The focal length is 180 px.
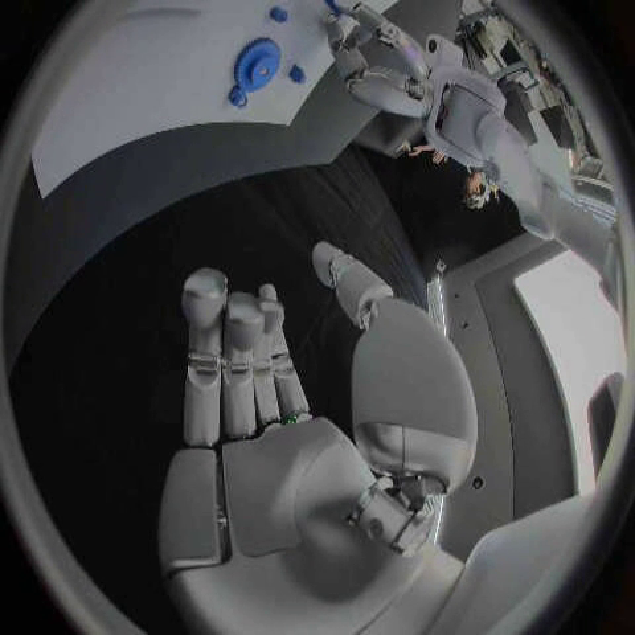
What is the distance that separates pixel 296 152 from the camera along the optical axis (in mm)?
426

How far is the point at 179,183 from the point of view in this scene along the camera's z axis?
0.669 ft

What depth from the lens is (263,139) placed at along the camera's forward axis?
0.279 m

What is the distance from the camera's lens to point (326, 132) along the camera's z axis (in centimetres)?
42.3

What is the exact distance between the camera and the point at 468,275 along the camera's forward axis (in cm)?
244.2

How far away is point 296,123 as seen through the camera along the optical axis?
0.986 feet

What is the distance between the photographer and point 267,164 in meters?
0.377

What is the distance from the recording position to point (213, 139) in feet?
0.624

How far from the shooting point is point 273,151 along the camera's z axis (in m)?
0.341

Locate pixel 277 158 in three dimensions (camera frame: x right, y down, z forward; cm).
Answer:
(-8.9, -32.1, 37.9)
